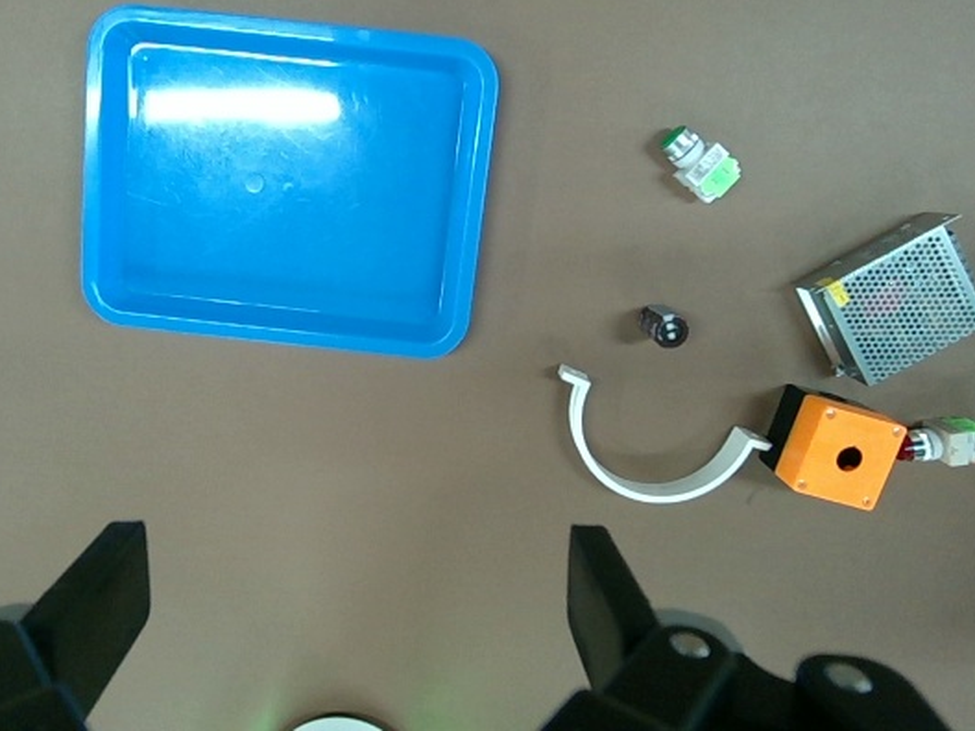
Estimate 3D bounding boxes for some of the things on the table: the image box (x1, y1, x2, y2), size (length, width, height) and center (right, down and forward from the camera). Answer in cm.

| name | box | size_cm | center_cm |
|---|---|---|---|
| black cylindrical part | [639, 305, 689, 349] | [2.9, 2.8, 5.4] | [14.3, -3.7, 62.7] |
| orange black box | [761, 384, 907, 511] | [8.7, 8.3, 6.3] | [29.0, 6.2, 66.6] |
| blue plastic tray | [83, 6, 499, 358] | [33.0, 26.1, 2.8] | [-16.8, -15.0, 57.7] |

